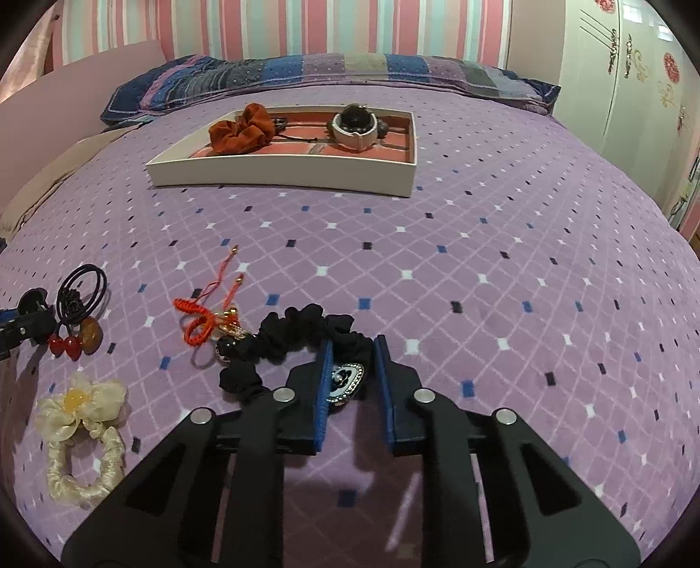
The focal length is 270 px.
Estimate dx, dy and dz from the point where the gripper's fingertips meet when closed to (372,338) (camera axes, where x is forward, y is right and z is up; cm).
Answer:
(0.6, 1.1, 0.6)

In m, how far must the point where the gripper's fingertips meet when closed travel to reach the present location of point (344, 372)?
0.016

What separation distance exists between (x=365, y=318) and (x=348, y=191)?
5.78 inches

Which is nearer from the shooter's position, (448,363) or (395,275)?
(448,363)

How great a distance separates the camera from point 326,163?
23.0cm

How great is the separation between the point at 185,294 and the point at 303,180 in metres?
0.154

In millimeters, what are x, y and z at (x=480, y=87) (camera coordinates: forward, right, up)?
(821, 545, 798)

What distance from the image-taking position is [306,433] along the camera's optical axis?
6.4cm

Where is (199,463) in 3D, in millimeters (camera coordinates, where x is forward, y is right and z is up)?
(46, -36, -45)

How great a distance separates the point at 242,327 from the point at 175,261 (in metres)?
0.093

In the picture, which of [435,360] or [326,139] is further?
[326,139]

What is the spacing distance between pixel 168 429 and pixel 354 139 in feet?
1.097

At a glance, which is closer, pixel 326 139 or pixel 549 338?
pixel 549 338

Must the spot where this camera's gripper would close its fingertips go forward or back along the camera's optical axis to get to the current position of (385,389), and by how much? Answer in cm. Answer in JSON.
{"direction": "back", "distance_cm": 4.6}

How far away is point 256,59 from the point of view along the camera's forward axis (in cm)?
119.9

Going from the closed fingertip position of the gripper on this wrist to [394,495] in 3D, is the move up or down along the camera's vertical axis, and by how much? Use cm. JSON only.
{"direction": "down", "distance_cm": 5.2}

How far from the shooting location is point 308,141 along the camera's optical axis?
0.345 meters

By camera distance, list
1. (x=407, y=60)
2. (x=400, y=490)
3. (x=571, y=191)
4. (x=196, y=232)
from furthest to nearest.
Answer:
(x=407, y=60), (x=571, y=191), (x=196, y=232), (x=400, y=490)

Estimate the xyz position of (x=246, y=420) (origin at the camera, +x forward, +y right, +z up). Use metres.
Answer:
(0.064, -0.029, -0.040)

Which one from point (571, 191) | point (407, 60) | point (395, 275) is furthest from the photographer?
point (407, 60)

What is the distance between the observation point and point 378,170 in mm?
226

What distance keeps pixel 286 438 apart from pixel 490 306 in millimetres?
138

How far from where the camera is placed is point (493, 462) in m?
0.053

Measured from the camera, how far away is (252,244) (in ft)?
0.621

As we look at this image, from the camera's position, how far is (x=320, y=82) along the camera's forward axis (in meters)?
0.824

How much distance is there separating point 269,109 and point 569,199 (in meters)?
0.507

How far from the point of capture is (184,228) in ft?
0.681
